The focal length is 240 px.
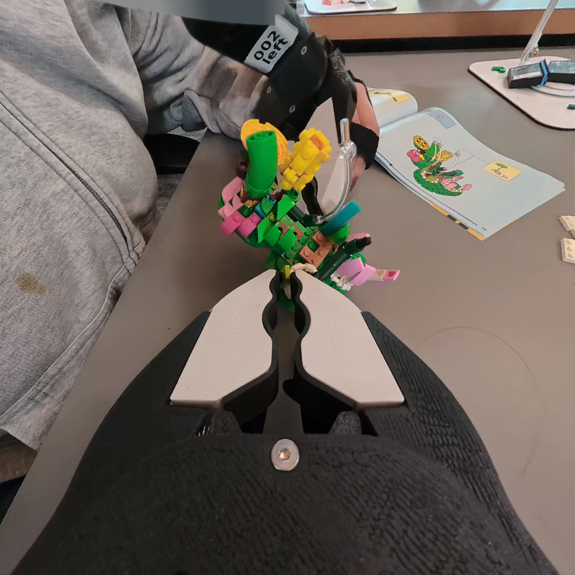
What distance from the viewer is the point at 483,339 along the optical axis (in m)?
0.163

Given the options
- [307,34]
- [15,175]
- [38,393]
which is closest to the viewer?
[15,175]

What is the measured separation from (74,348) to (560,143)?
0.524 metres

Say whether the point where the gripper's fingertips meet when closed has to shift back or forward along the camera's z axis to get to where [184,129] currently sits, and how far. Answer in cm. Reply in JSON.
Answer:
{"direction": "forward", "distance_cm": 20.4}

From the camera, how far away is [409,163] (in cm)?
26.6

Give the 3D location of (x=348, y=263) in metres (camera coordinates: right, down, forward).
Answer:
(0.036, -0.015, 0.145)

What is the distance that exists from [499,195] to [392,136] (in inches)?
5.12

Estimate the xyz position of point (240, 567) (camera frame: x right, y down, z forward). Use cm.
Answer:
(-0.7, 4.3, 3.7)

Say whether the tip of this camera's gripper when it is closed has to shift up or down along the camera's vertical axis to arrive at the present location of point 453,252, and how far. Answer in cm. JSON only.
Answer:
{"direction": "up", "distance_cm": 2.1}

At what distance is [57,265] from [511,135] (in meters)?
0.472

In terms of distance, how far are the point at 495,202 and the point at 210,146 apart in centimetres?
32.6

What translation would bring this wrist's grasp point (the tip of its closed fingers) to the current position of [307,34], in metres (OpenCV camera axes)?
(0.017, -0.195, 0.050)

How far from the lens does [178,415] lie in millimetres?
61

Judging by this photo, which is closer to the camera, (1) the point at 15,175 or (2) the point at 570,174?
(1) the point at 15,175

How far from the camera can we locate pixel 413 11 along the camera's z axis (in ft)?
1.413

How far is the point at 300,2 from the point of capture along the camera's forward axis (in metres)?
0.480

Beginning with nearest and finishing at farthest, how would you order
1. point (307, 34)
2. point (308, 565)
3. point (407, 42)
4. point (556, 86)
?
point (308, 565), point (307, 34), point (556, 86), point (407, 42)

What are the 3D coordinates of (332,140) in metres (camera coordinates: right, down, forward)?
(0.032, -0.104, 0.171)

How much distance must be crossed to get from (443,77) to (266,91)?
367 mm

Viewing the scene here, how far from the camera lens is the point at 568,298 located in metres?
0.177

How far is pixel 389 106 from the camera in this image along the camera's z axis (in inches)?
12.52

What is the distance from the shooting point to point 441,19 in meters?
0.430

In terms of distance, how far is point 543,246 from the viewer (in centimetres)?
20.4

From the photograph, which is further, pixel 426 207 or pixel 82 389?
pixel 426 207

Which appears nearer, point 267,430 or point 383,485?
point 383,485

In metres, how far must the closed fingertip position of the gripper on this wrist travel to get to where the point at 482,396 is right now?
0.139

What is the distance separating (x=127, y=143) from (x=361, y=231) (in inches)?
8.49
